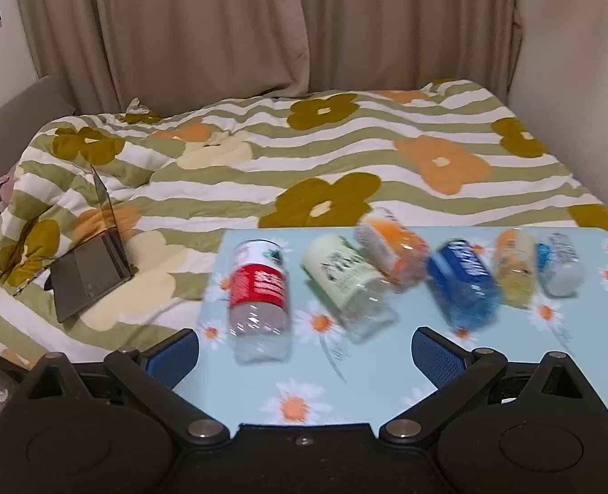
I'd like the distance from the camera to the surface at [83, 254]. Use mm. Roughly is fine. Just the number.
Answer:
751
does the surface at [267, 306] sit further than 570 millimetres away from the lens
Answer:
No.
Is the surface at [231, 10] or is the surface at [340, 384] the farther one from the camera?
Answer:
surface at [231, 10]
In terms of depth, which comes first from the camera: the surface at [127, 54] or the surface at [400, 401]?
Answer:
surface at [400, 401]
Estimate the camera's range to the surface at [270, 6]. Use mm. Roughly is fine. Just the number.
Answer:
1033
